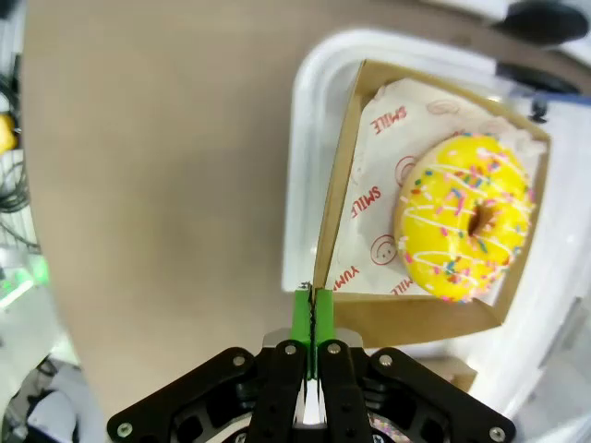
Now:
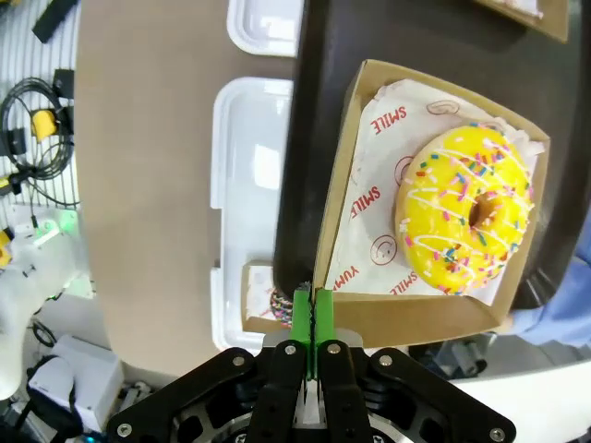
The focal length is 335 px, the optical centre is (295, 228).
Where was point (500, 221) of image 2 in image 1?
moved
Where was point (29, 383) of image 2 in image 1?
[28, 419]
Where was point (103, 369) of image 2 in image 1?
hidden
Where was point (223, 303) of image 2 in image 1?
hidden
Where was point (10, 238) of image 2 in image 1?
out of view
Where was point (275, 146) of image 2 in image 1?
hidden
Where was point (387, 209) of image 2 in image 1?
moved
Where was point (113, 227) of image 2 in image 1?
[99, 304]
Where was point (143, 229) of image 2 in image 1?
[150, 311]
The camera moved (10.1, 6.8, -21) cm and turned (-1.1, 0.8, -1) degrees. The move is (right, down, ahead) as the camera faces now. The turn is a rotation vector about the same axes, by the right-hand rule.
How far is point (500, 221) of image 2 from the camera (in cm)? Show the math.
Same point in image 1: it moved, so can't triangulate
Depth ≈ 15.7 cm
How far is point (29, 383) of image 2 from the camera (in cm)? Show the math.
Same point in image 1: (28, 419)
Lens distortion: too large to triangulate
Depth ≈ 133.2 cm
